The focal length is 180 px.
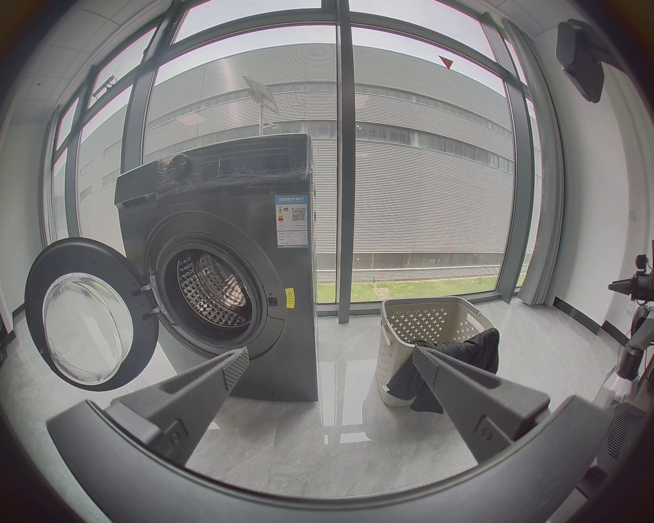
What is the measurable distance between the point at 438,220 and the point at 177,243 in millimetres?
1296

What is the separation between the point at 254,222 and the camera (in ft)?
1.129

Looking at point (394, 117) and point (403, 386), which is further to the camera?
point (394, 117)

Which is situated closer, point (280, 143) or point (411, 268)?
point (280, 143)

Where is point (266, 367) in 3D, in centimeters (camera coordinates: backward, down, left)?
(-47.7, 32.6, 18.4)

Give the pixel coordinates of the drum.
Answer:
(215, 289)

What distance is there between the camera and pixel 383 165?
0.904 m

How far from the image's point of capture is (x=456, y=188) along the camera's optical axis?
0.951 meters

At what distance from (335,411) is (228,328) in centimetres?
48.1

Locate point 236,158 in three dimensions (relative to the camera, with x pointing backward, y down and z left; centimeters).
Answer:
(-30.1, -20.7, 18.0)

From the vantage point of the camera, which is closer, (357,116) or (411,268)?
(357,116)

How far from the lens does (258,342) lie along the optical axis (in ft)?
1.476

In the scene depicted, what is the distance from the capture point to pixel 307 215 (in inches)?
13.69

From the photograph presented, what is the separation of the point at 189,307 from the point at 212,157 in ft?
1.527

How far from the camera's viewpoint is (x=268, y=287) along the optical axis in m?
0.398

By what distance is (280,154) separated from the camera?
306mm

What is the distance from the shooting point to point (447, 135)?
0.834 m

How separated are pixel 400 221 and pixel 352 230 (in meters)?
0.363
